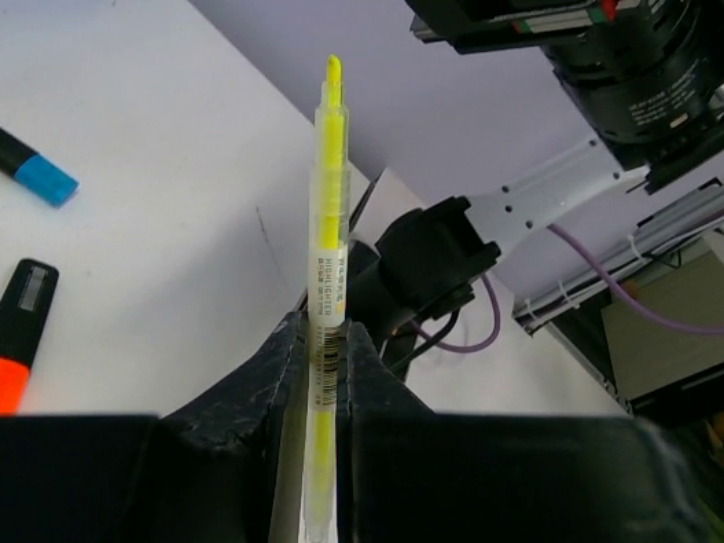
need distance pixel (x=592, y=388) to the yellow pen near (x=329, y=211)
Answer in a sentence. The real-world distance between pixel (x=592, y=388) and the yellow pen near (x=329, y=211) is approximately 85.1 centimeters.
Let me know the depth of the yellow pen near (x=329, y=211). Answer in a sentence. The yellow pen near (x=329, y=211) sits 13.2 centimeters from the camera.
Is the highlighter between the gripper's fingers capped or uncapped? It looks uncapped, with its tip exposed at the top.
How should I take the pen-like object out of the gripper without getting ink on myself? Hold it by the barrel around the label, keep clear of the tip at the top, and let the gripper open before pulling it away.
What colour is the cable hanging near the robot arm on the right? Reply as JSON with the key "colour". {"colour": "purple"}
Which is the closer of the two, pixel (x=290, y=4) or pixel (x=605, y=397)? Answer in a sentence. Of the two, pixel (x=290, y=4) and pixel (x=605, y=397), the one nearest the camera is pixel (x=290, y=4).
